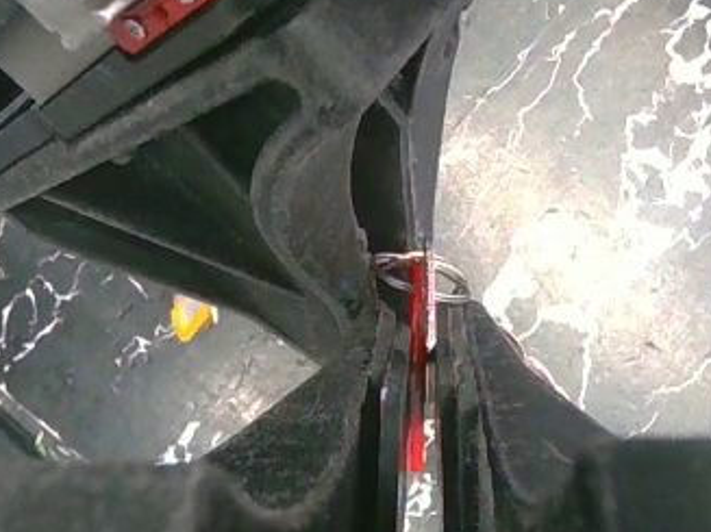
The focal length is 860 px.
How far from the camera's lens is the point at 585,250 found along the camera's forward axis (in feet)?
1.272

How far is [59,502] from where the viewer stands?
34 millimetres

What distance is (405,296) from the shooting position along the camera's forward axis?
0.491 ft

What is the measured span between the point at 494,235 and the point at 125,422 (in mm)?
185

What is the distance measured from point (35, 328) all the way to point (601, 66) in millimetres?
283

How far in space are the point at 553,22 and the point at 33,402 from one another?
0.956 ft

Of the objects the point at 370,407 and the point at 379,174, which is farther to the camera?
the point at 379,174

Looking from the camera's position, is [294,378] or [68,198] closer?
[68,198]

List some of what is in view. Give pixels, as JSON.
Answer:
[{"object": "red key", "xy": [412, 422]}]

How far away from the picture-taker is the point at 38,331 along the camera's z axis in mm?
398

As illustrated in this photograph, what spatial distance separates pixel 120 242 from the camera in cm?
15.5

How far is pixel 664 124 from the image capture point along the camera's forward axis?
0.386 m

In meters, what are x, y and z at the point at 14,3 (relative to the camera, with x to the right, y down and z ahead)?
(-0.028, -0.022, 0.072)

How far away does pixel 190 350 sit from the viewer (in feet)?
1.297

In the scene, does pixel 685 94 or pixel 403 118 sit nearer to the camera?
pixel 403 118

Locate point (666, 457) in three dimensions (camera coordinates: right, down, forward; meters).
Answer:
(0.013, 0.008, 0.035)

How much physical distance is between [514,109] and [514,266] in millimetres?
72

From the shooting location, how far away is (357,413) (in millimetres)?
93
